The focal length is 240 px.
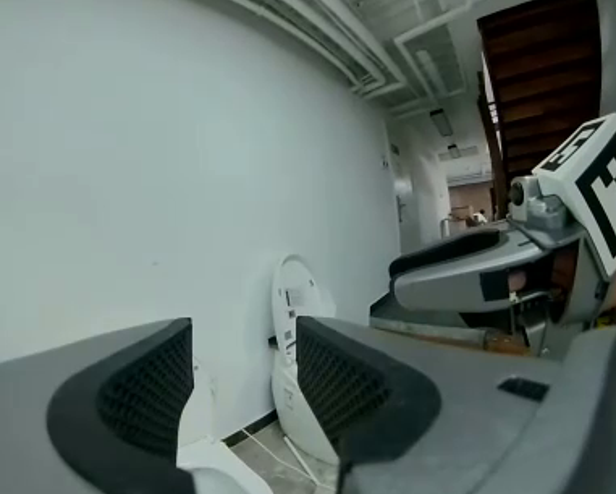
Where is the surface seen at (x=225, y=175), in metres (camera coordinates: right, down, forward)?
(-0.392, -0.341, 1.094)

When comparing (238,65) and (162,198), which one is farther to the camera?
(238,65)

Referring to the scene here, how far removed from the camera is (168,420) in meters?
0.080

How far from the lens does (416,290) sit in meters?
0.170

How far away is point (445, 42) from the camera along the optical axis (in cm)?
176.6

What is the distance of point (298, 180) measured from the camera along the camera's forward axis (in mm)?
1535

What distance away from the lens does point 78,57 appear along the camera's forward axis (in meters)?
0.488

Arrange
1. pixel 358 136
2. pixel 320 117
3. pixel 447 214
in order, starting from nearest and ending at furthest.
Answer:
pixel 320 117
pixel 358 136
pixel 447 214

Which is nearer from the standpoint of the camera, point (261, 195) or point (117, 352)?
point (117, 352)

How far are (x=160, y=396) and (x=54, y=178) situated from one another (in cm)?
93.3

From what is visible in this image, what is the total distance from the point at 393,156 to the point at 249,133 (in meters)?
2.438

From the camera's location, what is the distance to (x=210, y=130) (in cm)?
101.5

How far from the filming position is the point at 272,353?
136.4 cm

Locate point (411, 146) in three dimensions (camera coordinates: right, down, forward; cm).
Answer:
(179.1, -159.2, 387.8)

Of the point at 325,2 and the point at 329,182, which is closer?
the point at 325,2

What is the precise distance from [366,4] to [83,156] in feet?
7.367

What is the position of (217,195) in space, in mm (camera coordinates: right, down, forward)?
(-416, -236, 1061)

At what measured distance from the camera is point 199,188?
0.982 m

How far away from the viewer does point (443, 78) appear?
2362mm

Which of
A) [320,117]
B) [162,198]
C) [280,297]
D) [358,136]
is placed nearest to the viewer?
[162,198]

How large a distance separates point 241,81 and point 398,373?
1509mm

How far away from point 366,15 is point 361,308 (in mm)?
2494

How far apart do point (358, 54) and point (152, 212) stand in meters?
2.035
